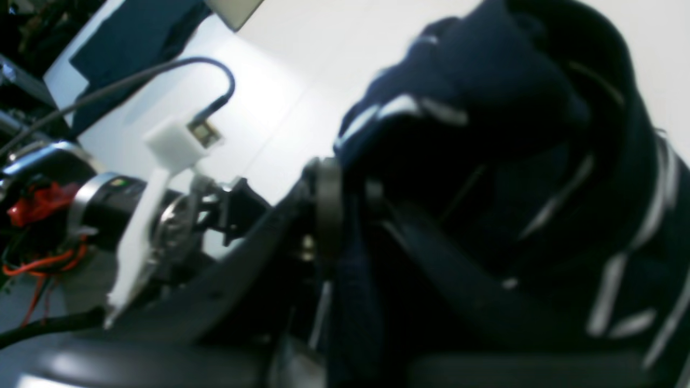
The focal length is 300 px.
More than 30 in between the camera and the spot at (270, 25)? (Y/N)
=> N
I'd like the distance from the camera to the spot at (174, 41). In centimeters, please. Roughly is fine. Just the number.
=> 62
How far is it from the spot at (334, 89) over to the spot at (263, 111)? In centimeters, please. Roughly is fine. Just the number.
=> 11
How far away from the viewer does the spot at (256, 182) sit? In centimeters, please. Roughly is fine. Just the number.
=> 34
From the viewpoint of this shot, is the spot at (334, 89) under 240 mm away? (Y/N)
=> N
